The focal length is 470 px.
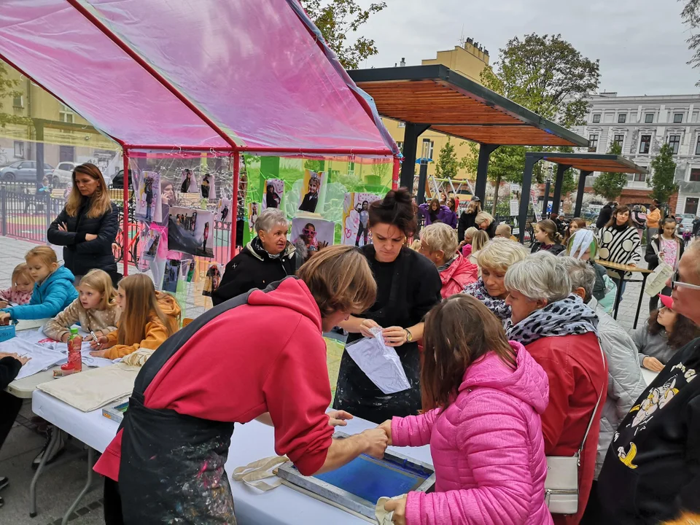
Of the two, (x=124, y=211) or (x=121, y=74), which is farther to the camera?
(x=124, y=211)

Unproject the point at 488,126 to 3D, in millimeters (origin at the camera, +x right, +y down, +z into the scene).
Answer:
(2118, -2085, 7199)

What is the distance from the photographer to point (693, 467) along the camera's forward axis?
1.02 meters

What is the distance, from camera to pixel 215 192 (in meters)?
4.65

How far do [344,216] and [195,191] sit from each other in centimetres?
170

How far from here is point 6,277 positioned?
7.99 metres

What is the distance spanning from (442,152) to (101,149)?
24780 mm

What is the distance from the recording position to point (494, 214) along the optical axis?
19562mm

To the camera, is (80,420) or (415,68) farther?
(415,68)

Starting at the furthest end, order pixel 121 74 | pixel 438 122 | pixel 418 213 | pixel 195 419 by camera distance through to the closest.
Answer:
pixel 438 122 → pixel 121 74 → pixel 418 213 → pixel 195 419

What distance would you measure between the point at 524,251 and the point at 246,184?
119 inches

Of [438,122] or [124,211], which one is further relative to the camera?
[438,122]

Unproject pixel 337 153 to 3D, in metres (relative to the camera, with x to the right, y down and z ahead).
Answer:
(-0.10, -0.94, 4.05)

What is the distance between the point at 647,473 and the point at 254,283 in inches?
97.3

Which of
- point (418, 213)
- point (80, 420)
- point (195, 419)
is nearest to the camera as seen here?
point (195, 419)

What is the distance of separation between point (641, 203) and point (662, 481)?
65259mm

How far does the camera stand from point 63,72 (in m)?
4.10

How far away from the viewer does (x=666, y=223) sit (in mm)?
7676

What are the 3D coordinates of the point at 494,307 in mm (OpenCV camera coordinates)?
(783, 242, 2539)

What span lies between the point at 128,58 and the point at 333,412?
126 inches

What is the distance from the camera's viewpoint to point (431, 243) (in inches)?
152

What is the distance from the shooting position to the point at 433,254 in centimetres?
391

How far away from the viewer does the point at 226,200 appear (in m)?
4.59
